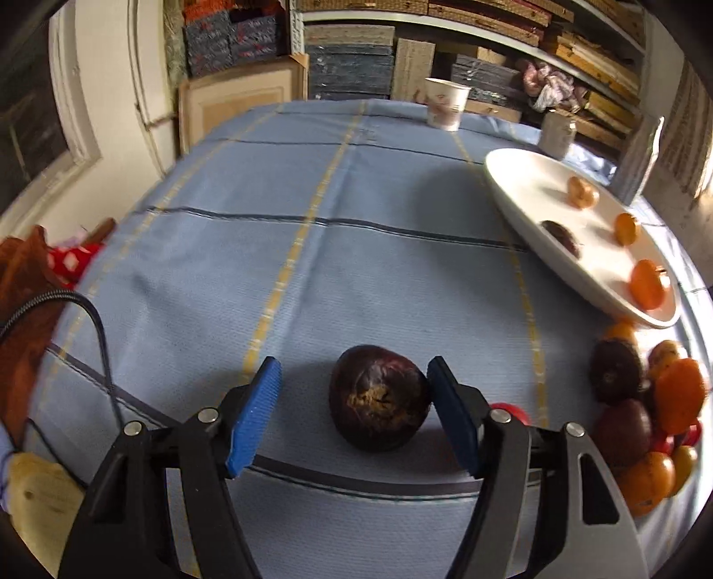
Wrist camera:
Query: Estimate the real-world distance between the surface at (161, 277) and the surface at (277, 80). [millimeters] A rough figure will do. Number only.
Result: 1165
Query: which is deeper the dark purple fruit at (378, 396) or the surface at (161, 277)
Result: surface at (161, 277)
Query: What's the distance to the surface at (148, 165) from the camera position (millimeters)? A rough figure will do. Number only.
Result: 909
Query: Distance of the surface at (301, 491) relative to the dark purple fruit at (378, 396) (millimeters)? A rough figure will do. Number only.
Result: 55
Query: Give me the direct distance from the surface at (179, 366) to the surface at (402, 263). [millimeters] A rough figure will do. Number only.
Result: 147
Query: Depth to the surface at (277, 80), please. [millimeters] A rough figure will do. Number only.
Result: 877
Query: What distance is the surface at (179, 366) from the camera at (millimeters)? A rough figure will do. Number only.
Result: 123
